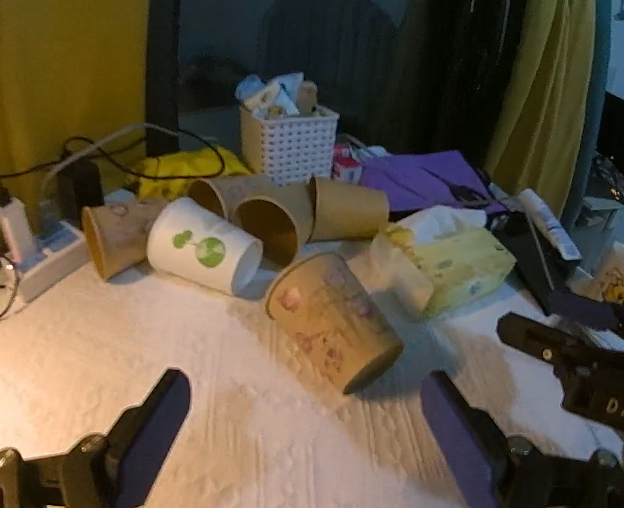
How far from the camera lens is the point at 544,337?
0.134 meters

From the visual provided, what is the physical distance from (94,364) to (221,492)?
13.7 centimetres

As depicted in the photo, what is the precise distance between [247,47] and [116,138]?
0.262 meters

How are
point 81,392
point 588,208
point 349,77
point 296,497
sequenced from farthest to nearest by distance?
point 588,208 > point 349,77 > point 81,392 > point 296,497

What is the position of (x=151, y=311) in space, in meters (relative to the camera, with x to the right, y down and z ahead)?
(-0.135, 0.046, 0.259)

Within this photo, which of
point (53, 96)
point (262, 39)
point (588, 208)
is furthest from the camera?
point (588, 208)

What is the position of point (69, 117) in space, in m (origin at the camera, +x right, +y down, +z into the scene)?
(-0.245, -0.147, 0.262)

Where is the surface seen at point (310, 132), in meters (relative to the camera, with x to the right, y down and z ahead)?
(-0.002, -0.141, 0.374)

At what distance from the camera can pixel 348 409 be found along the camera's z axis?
20.9cm

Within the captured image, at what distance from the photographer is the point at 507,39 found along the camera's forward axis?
0.670 metres

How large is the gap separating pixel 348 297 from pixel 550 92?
3.009ft

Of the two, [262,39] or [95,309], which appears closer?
[95,309]

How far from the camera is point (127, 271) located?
296mm

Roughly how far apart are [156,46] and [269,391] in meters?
0.393

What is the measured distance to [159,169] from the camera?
33.7cm

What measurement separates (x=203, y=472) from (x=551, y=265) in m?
0.413

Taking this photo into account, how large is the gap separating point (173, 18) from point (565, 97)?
3.168 feet

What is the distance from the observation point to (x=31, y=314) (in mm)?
232

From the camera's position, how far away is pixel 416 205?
0.398 m

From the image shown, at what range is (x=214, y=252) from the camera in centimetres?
25.6

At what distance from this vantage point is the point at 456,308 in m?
0.296

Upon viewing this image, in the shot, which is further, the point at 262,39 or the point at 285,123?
the point at 262,39
